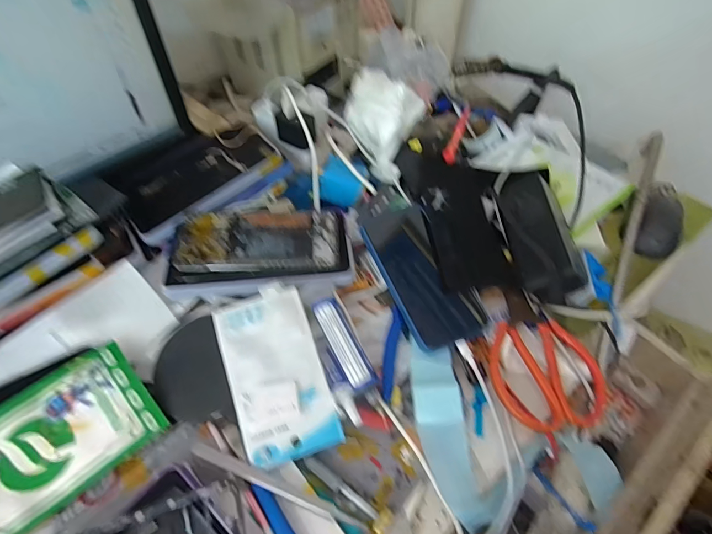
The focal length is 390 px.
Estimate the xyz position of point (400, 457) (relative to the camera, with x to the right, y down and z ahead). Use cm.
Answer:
(3.9, 16.5, 33.8)

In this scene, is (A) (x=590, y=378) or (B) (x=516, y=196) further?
(B) (x=516, y=196)

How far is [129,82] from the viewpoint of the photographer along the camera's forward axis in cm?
41.4

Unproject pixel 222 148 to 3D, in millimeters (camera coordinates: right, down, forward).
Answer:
(-171, -153, 502)

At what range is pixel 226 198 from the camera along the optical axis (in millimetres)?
454

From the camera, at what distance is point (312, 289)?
389mm

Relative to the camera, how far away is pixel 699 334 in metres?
0.758

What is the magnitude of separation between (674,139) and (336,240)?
0.646 m

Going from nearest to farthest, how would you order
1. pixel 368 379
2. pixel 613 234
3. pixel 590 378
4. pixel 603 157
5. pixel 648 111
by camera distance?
pixel 368 379
pixel 590 378
pixel 613 234
pixel 603 157
pixel 648 111

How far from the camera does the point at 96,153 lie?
1.420ft

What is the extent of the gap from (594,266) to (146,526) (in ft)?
1.532

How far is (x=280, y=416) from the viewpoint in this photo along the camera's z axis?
0.329m

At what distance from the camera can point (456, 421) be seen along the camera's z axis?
0.336 m

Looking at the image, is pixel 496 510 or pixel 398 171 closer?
pixel 496 510

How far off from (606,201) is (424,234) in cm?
22.5

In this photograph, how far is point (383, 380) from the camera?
0.354 meters

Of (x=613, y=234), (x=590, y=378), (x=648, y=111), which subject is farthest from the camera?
(x=648, y=111)

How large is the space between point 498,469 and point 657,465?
0.288 m

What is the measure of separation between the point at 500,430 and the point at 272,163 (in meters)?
0.381

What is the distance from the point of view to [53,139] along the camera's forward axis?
39.5cm

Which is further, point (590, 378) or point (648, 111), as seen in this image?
point (648, 111)

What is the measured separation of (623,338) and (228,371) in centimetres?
38.7

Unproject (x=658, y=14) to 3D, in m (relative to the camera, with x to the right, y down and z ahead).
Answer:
(0.473, -0.395, 0.611)
